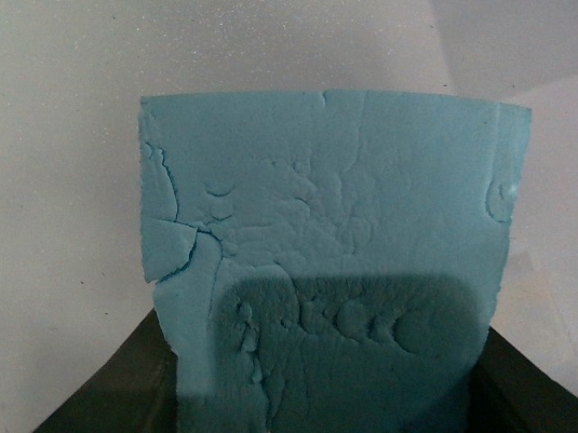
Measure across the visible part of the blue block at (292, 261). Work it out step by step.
Real size ~ 5.7 cm
Edges: (143, 261), (506, 261)
Size in pixels = 506 - 143 = 363 px
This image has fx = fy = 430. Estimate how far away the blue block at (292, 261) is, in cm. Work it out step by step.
Distance from the camera = focal length * real size / size in pixels = 430 * 5.7 / 363 = 6.8 cm
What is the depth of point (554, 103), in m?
0.13
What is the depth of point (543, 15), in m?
0.13
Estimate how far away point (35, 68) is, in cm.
12.6
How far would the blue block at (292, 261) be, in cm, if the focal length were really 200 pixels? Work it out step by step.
Distance from the camera = focal length * real size / size in pixels = 200 * 5.7 / 363 = 3.1 cm
